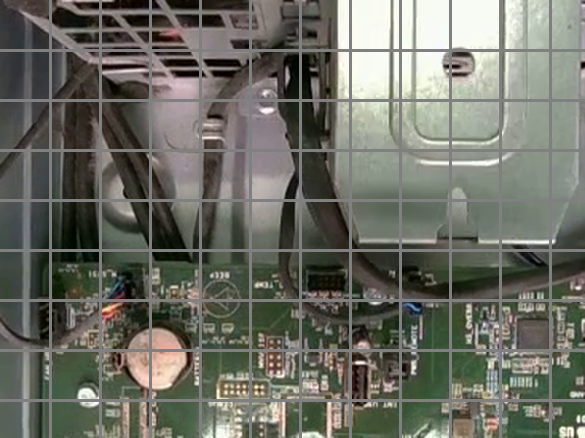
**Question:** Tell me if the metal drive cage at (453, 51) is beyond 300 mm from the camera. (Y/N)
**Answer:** N

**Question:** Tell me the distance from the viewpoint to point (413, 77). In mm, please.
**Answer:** approximately 125 mm

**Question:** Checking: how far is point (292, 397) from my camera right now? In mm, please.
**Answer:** approximately 206 mm

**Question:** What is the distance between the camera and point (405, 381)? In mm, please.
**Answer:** approximately 204 mm

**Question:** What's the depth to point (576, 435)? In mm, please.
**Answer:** approximately 203 mm

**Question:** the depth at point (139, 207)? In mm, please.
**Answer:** approximately 218 mm

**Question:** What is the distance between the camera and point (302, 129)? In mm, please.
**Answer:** approximately 136 mm

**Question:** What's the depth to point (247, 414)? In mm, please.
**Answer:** approximately 207 mm

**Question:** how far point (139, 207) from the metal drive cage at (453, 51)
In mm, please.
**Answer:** approximately 129 mm

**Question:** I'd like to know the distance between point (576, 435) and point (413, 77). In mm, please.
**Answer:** approximately 144 mm

